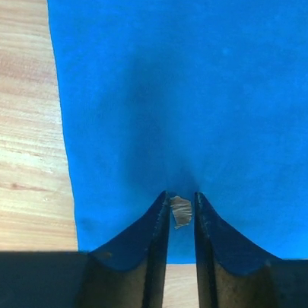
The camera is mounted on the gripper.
From the tips of the fingers, how far is it to the cloth at (239,90)? (Unit: m) Return JSON.
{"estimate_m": 0.061}
